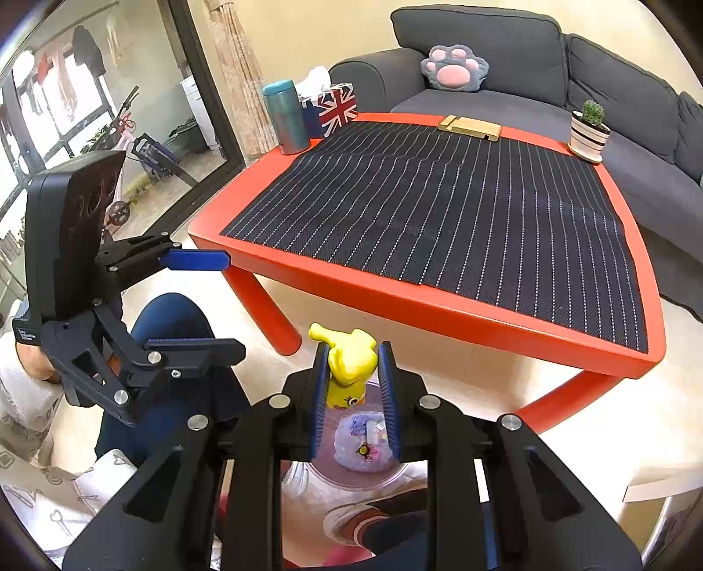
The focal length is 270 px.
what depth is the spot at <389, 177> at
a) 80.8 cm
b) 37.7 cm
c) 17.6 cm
b) 37.7 cm
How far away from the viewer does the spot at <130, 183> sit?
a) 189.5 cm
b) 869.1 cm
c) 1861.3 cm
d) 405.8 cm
a) 189.5 cm
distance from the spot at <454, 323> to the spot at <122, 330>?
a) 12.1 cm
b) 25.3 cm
b) 25.3 cm
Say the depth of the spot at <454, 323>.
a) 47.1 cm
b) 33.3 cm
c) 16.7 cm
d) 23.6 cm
d) 23.6 cm
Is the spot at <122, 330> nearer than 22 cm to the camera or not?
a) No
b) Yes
b) Yes
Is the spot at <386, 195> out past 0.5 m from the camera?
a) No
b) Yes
a) No
